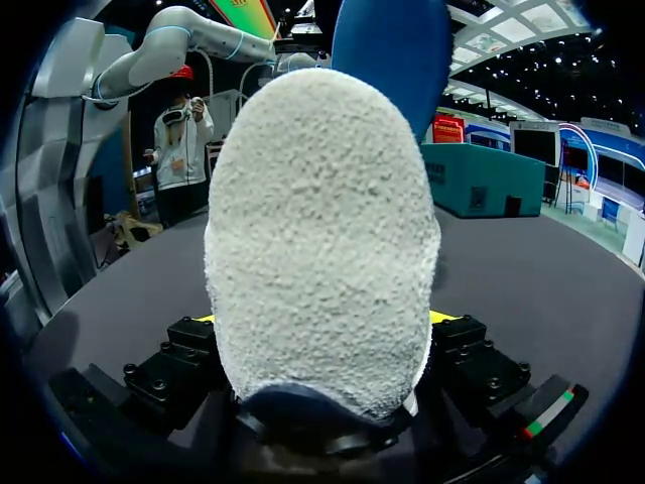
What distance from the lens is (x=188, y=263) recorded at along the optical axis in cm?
23.3

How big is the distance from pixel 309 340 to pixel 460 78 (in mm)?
8161

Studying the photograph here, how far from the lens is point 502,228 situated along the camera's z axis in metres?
0.29

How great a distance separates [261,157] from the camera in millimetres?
46

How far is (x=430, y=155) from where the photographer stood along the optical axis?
0.44m

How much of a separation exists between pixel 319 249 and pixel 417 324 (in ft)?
0.10

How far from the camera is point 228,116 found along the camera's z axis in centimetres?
411.3

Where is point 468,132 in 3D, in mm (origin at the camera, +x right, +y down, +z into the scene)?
(4921, -3439, 5531)

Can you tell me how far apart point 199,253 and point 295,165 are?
27.6 cm

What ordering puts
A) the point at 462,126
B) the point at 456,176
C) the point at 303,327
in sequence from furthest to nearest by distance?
the point at 462,126, the point at 456,176, the point at 303,327

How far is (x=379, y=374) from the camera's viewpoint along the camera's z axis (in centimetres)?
4.4

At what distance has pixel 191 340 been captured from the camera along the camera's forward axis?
0.06m

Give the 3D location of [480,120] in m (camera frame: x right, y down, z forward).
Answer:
(5.227, -3.776, 5.023)

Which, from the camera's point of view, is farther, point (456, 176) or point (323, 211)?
point (456, 176)

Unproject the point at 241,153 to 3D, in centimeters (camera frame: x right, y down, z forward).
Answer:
(-2.0, -1.9, 4.7)

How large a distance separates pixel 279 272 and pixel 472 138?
8.02 m

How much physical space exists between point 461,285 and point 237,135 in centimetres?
20.3

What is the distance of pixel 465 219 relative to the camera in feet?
1.12

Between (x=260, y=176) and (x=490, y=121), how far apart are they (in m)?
8.41

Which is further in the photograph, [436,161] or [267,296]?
[436,161]

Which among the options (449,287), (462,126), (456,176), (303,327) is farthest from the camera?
(462,126)

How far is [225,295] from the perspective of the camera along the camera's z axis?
4.9cm

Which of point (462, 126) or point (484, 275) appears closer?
point (484, 275)
